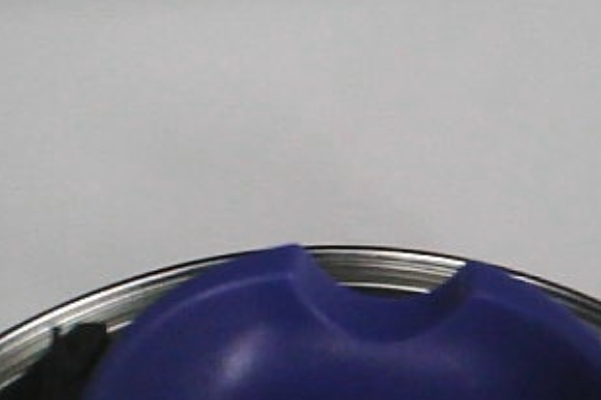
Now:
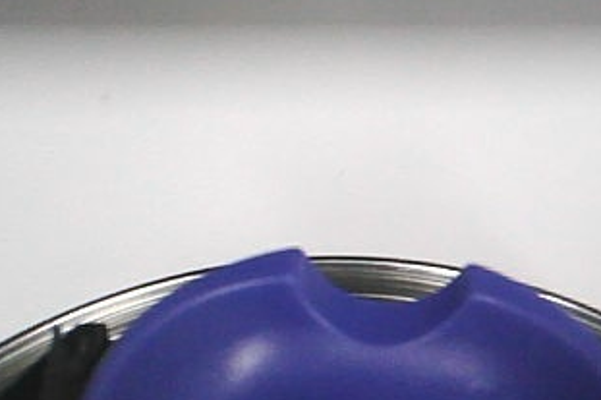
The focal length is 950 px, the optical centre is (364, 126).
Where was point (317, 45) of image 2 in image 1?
out of view
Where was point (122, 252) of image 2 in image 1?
out of view
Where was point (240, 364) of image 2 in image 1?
moved
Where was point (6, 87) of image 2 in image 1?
out of view
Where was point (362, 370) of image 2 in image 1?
moved
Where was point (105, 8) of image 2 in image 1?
out of view
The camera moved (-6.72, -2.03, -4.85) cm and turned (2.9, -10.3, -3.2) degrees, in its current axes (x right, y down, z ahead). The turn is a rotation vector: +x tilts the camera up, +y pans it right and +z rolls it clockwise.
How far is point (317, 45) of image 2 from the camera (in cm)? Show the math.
Same point in image 1: out of view, so can't triangulate
Estimated depth: about 41.2 cm
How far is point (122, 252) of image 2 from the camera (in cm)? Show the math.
Same point in image 1: out of view, so can't triangulate
Estimated depth: about 42.1 cm
